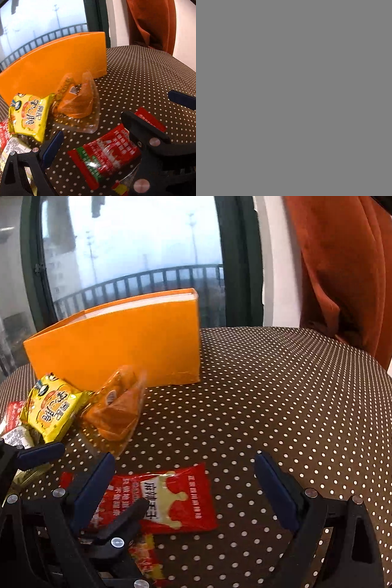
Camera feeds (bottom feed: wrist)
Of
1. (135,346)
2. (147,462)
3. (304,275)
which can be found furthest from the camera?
(304,275)

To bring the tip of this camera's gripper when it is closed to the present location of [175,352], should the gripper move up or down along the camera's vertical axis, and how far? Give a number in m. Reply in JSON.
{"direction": "up", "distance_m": 0.093}

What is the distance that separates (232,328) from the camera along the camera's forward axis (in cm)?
45.7

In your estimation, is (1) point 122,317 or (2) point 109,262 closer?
(1) point 122,317

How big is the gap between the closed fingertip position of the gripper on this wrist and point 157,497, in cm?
4.0

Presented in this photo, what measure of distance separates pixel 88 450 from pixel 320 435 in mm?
252

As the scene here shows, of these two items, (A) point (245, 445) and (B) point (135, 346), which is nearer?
(A) point (245, 445)

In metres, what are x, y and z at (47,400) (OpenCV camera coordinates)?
(-0.182, 0.007, 0.175)

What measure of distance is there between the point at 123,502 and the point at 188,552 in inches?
2.41

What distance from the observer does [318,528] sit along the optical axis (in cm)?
4.4

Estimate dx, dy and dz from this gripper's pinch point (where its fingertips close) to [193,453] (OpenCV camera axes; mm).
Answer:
(5, 12, 37)

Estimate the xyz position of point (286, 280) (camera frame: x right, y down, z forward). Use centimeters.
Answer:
(26.8, -33.0, 42.7)

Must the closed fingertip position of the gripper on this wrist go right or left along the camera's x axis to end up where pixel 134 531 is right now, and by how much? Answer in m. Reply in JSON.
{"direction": "left", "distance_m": 0.026}

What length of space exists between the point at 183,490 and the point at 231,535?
2.00 inches

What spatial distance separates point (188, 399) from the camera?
0.23m

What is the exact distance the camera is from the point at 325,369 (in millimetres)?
273

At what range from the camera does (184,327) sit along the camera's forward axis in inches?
8.24

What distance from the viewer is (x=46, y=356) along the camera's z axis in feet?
0.70

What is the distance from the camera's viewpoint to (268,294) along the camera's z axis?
0.48 m

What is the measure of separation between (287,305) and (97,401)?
558mm

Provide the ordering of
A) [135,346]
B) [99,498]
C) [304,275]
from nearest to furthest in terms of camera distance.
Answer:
[99,498]
[135,346]
[304,275]

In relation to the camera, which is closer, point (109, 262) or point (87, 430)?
point (87, 430)

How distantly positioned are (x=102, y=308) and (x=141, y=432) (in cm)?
37.0

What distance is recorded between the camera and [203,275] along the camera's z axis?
558mm

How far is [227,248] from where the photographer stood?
1.570ft

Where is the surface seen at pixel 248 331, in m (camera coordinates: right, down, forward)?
(0.132, -0.153, 0.438)

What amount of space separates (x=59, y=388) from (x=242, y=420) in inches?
8.81
